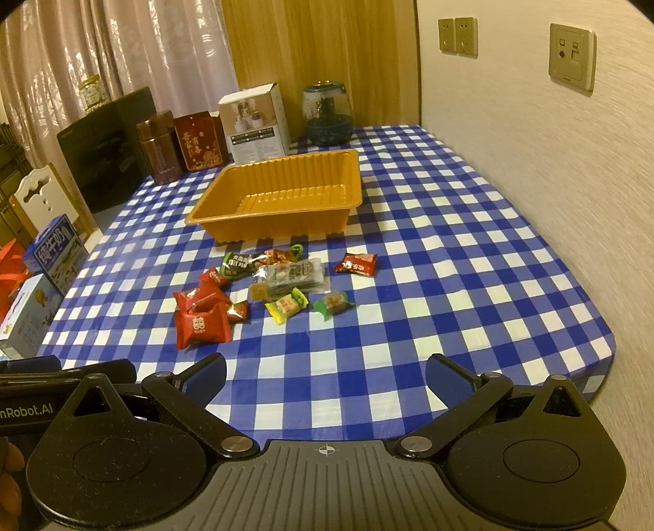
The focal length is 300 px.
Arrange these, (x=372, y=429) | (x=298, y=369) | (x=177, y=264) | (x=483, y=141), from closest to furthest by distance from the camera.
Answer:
(x=372, y=429) < (x=298, y=369) < (x=177, y=264) < (x=483, y=141)

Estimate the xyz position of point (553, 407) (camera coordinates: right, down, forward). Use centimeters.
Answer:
(6.9, 3.8, 6.8)

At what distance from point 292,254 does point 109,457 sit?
385 mm

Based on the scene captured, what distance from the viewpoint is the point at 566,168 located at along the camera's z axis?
30.7 cm

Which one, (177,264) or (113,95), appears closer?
(177,264)

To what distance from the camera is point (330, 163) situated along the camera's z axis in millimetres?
552

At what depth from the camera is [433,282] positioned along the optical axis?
1.200ft

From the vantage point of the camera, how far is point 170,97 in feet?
4.29

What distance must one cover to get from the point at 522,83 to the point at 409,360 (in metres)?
0.46

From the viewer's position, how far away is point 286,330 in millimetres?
343

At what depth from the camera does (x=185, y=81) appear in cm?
127.6

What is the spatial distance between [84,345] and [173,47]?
1.62m

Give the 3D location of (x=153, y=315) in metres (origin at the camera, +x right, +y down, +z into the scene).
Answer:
(-0.250, 0.047, 0.387)

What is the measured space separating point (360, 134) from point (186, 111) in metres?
1.22

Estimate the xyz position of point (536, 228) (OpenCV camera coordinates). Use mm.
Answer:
(349, -90, 416)

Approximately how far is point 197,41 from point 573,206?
1.76m

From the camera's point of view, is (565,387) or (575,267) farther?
(575,267)

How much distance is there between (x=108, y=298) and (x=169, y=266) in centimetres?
12.6

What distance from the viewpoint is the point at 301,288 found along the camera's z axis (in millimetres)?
376

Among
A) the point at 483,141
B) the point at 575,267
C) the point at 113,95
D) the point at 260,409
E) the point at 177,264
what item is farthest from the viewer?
the point at 113,95

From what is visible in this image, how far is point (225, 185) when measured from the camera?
21.83 inches

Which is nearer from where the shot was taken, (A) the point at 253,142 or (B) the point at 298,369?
(B) the point at 298,369

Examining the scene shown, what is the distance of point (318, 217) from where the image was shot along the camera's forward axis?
0.43 meters
